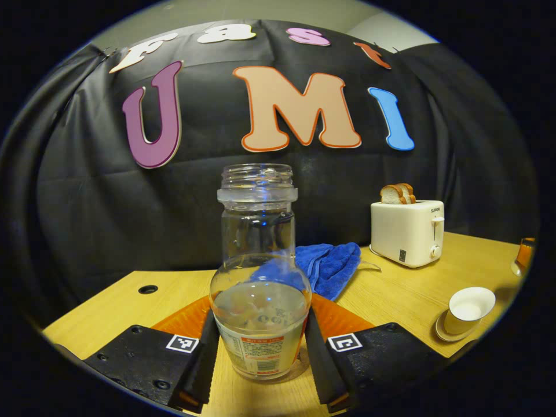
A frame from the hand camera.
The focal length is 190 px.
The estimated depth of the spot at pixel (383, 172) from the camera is 18.9 inches.
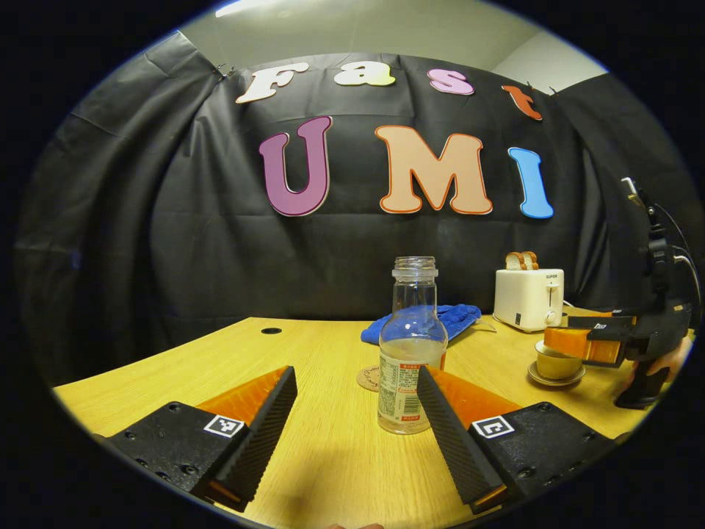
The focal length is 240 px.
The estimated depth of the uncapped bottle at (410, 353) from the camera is 6.2 inches.
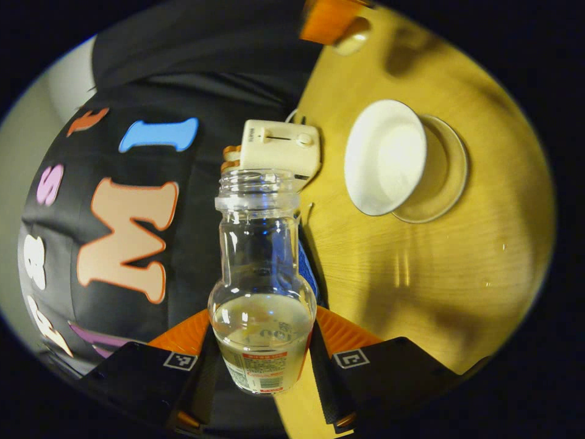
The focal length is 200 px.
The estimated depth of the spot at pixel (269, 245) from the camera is 3.6 inches.
